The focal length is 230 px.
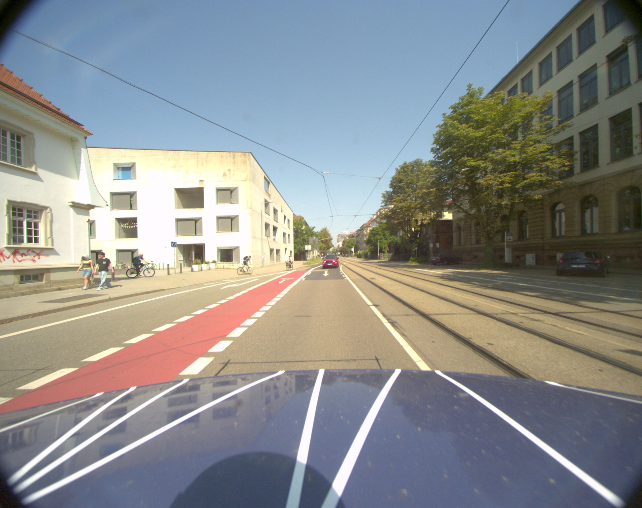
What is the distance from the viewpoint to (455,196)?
21.8 meters

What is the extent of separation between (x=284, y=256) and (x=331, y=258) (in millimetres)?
19269

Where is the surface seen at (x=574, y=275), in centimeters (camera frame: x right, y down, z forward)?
(1454, 108, 1300)

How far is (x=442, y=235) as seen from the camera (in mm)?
41483

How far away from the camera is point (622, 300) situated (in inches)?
268

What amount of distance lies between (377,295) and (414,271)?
1116 centimetres

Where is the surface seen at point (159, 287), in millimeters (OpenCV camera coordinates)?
(-9140, 1749, 12621)

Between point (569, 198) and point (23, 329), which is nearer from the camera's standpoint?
point (23, 329)

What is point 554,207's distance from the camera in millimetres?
19437

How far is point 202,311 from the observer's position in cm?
721

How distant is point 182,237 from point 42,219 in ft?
55.0

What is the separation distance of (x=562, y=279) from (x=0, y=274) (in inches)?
990

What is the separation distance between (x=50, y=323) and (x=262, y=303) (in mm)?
5840

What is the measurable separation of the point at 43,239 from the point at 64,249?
0.88 m

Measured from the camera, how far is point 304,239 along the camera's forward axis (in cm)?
6263

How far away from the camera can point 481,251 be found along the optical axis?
92.7 feet

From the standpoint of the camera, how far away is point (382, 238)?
193 feet

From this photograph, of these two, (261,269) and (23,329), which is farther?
(261,269)

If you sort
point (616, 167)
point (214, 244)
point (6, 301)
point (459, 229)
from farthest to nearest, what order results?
point (459, 229) > point (214, 244) > point (616, 167) > point (6, 301)

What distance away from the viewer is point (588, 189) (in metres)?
16.6

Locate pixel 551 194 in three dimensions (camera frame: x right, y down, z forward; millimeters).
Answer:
(19539, -5236, 19215)

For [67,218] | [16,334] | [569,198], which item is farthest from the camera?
[569,198]

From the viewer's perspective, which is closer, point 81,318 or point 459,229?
point 81,318
